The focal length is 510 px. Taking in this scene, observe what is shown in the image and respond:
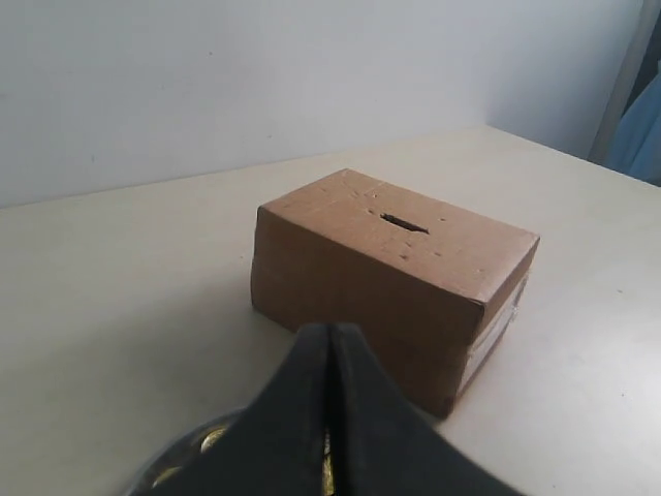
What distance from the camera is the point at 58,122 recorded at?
580 millimetres

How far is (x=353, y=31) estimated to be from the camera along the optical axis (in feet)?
2.533

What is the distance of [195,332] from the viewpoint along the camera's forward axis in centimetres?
43.4

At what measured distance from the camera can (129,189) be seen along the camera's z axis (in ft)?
2.165

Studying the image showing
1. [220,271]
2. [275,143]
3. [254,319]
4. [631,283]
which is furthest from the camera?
[275,143]

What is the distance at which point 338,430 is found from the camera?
0.295 ft

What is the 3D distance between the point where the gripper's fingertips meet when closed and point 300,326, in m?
0.321

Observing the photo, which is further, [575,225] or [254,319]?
[575,225]

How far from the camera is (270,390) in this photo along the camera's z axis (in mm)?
86

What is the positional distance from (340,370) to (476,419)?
32.8 cm

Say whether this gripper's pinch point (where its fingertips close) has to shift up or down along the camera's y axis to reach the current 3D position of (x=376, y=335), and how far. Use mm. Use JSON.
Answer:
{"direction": "down", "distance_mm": 52}

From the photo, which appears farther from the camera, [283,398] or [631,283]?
[631,283]

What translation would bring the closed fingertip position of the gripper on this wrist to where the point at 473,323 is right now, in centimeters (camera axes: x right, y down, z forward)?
(9.2, 3.2, 21.2)

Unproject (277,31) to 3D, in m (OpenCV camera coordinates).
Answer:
(-0.070, -0.263, 0.694)

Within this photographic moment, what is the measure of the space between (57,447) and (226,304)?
0.177 m

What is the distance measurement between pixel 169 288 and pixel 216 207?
178 millimetres

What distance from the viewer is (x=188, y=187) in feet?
2.229

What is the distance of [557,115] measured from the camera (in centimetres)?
126.4

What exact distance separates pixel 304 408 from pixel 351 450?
0.013m

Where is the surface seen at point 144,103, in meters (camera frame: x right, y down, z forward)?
(-0.227, -0.149, 0.629)

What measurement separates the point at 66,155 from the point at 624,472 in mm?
621

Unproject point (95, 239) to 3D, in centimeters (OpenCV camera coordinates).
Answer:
(-24.9, 1.5, 54.8)

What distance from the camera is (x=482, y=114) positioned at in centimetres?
106.9

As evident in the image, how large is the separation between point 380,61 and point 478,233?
49.9cm

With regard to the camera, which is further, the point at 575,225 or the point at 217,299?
the point at 575,225

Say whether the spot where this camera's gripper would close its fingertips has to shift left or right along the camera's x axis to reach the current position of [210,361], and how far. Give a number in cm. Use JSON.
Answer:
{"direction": "left", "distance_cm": 9.6}

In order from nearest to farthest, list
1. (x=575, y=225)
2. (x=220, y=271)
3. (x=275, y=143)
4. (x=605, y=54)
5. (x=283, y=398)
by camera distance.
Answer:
1. (x=283, y=398)
2. (x=220, y=271)
3. (x=575, y=225)
4. (x=275, y=143)
5. (x=605, y=54)
